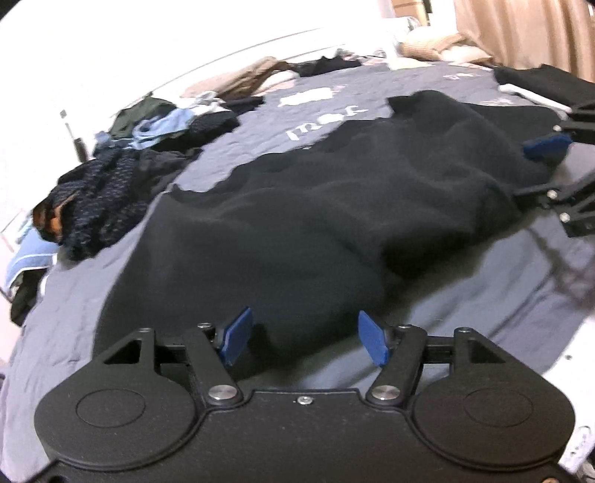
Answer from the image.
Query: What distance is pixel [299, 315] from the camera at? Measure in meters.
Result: The camera is 0.167 meters from pixel [299, 315].
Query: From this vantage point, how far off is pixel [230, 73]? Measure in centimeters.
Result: Pixel [230, 73] sits about 131.5 centimeters away.
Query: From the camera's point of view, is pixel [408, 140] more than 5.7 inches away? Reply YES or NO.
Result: YES
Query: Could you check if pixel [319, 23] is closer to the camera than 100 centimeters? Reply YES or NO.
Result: NO
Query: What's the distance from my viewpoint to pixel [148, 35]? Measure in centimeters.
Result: Roughly 120.7 centimeters.
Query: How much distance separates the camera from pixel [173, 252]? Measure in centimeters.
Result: Roughly 23.3 centimeters.
